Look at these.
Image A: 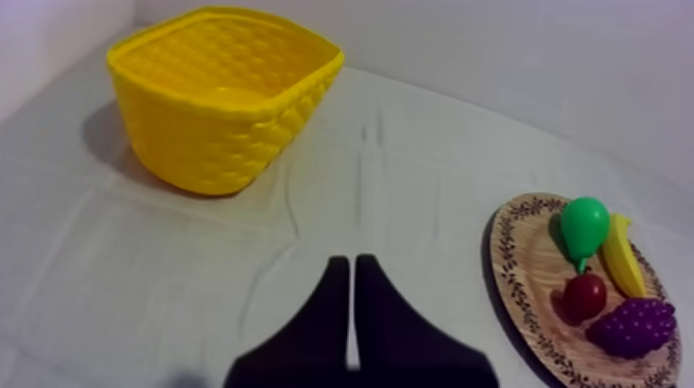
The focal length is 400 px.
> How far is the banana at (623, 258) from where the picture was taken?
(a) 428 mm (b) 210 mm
a
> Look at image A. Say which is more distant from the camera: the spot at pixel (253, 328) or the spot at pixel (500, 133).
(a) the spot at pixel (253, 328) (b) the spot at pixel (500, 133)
b
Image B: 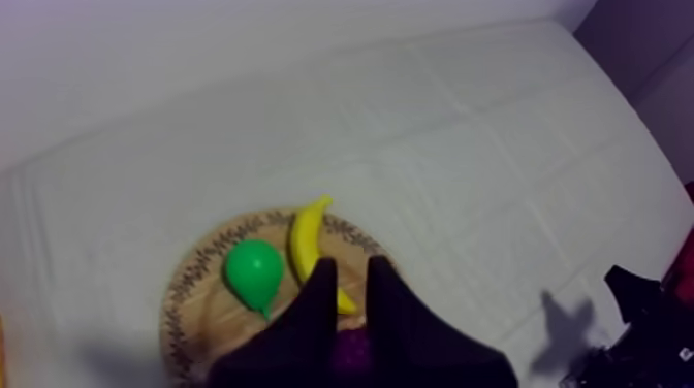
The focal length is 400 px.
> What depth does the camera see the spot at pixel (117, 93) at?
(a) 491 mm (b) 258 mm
a
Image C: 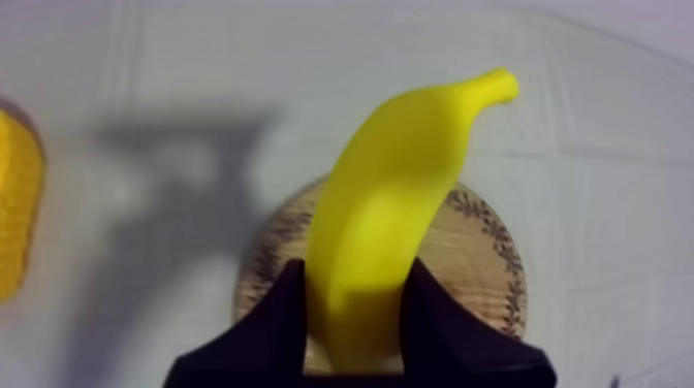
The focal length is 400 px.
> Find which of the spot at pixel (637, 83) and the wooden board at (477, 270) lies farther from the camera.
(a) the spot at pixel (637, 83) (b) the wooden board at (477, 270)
a
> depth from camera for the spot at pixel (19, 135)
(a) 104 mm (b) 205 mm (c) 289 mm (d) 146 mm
c
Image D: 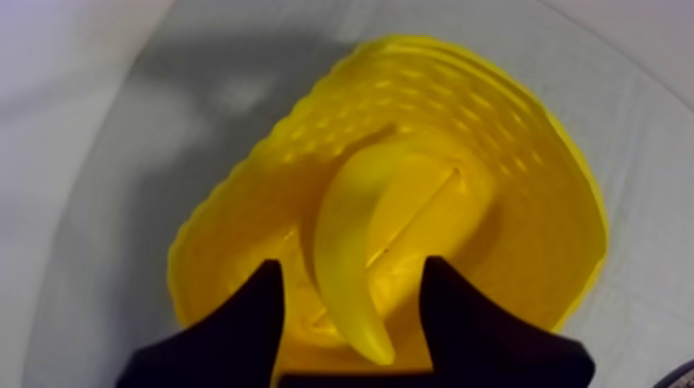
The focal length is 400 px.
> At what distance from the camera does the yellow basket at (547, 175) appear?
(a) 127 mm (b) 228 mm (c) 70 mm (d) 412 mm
b
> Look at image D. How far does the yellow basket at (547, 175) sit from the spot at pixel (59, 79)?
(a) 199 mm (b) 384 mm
b
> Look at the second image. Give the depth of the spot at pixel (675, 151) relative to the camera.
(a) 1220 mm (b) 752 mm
a
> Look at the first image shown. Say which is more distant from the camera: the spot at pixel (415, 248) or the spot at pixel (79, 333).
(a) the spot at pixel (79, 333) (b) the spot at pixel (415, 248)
b
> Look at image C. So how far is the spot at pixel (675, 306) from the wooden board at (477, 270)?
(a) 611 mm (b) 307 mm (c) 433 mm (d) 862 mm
c
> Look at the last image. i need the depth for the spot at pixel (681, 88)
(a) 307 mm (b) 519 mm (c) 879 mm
a
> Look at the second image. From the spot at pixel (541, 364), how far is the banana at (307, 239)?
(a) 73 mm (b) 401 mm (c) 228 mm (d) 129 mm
b
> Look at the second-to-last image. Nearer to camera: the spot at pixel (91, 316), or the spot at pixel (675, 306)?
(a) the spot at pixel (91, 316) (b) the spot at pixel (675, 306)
a
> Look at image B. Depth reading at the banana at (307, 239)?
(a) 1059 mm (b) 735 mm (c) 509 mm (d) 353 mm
c
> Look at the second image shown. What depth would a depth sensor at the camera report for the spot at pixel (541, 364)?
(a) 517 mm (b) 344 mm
a
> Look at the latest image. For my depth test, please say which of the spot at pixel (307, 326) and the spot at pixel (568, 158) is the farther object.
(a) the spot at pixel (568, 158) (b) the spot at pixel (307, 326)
b
